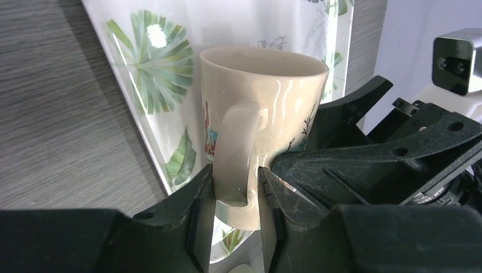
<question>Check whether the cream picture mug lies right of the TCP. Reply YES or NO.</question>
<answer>YES</answer>
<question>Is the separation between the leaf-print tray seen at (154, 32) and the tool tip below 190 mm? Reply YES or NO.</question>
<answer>YES</answer>
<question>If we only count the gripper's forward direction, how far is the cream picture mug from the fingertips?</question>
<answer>28 mm</answer>
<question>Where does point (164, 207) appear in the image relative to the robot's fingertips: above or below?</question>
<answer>below</answer>
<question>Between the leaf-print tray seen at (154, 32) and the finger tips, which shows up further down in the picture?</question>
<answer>the finger tips</answer>
